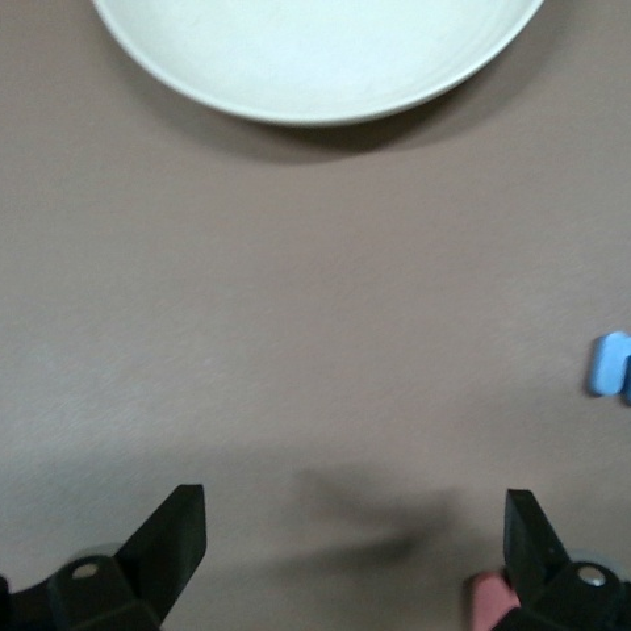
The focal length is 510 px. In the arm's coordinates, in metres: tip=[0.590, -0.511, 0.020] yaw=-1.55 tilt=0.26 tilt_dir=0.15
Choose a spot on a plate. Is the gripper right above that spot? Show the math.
Plate: pixel (285, 62)
Going straight down, the gripper lands at: (363, 499)
Gap right in the image: about -0.030 m
Gap up in the image: about 0.180 m
Image right, in the arm's axes = (cos(yaw), sin(yaw)) = (cos(-1.55), sin(-1.55)) = (0.021, -1.000)
Image up, in the arm's axes = (-sin(yaw), cos(yaw)) = (1.000, 0.021)
Move = gap right * image right + gap up * image up = -0.030 * (0.021, -1.000) + 0.180 * (1.000, 0.021) = (0.179, 0.034) m
New position = tip + move = (0.590, -0.511) + (0.179, 0.034) = (0.769, -0.477) m
Length of the move = sqrt(0.179^2 + 0.034^2) = 0.182 m
Lined up (within 0.02 m)? 0.182 >= 0.02, so no
